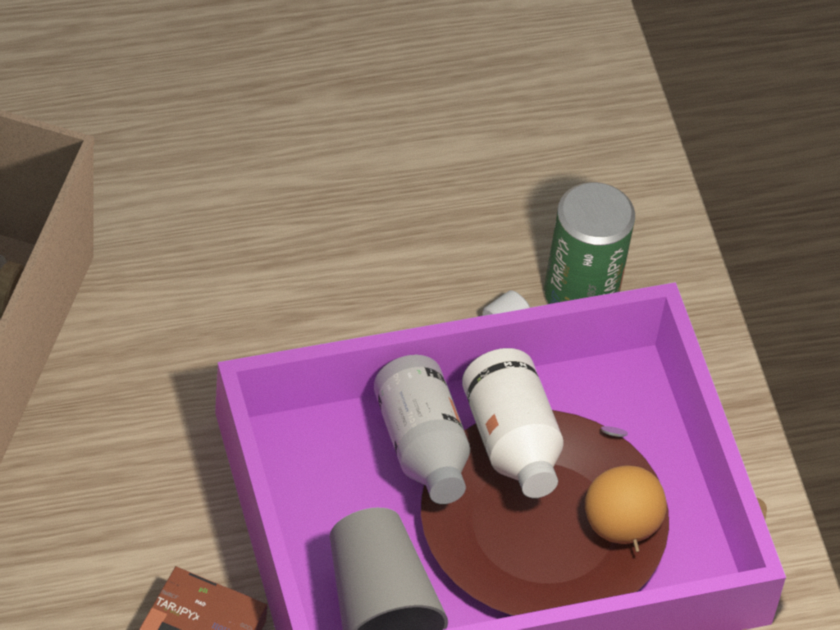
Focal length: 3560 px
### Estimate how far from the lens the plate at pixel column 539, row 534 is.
2.96 m

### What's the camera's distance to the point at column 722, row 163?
4.36 m

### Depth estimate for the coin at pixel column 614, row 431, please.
2.99 m

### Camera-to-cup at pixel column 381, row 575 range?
2.83 m

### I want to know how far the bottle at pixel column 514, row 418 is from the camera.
2.92 m

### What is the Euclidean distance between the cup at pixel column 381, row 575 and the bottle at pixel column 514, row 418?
0.18 m

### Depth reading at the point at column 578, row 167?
3.19 m

